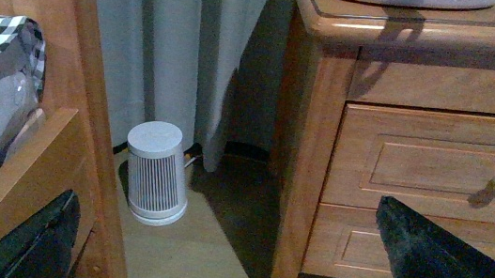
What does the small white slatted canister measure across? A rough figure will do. 115 mm
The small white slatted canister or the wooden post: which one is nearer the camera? The wooden post
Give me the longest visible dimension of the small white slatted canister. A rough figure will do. 224 mm
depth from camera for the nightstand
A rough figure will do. 422 mm
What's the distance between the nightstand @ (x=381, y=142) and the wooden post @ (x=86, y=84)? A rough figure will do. 333 mm
